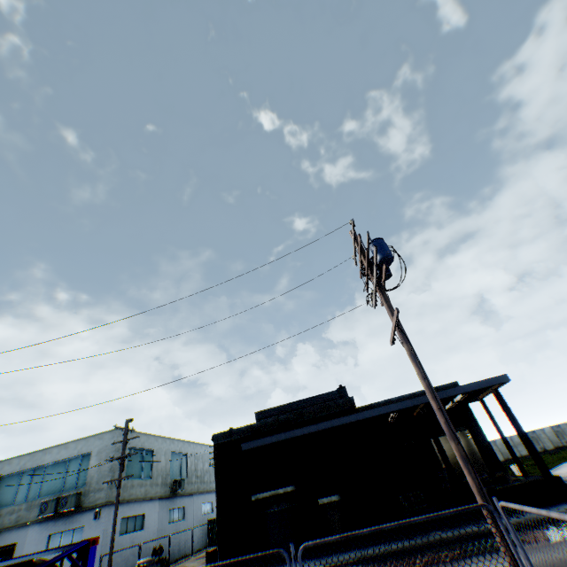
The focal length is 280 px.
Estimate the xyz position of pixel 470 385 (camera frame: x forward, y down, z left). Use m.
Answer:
(16.27, 5.87, -10.75)

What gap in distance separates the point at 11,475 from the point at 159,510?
12.7 metres

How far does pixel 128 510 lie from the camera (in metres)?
22.6

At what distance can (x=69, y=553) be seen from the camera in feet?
17.6

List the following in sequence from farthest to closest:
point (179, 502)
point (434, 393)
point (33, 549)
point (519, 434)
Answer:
point (179, 502), point (33, 549), point (519, 434), point (434, 393)

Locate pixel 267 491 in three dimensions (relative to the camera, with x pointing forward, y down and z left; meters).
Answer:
(17.00, 12.46, 0.93)

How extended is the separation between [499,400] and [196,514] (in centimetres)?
3179

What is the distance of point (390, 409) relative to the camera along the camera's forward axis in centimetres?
1658

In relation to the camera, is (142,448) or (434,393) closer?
(434,393)

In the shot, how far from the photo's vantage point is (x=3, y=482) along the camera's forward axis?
2388 cm

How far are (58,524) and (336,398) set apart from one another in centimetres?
2260

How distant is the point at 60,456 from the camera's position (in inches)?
931

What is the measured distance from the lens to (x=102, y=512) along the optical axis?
68.0 ft

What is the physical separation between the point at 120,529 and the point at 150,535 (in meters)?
3.70

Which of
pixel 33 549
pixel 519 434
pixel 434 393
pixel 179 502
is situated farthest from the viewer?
pixel 179 502

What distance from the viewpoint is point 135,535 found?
2253cm

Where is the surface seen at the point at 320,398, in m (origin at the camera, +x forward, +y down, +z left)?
(22.34, 9.04, -2.90)

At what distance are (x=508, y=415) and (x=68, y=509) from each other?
3101 cm

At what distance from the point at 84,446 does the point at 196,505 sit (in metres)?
14.9

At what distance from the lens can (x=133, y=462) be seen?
24.6 metres

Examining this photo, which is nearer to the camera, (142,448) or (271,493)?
(271,493)

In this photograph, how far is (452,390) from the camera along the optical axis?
16.4 metres

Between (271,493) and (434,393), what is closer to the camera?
(434,393)
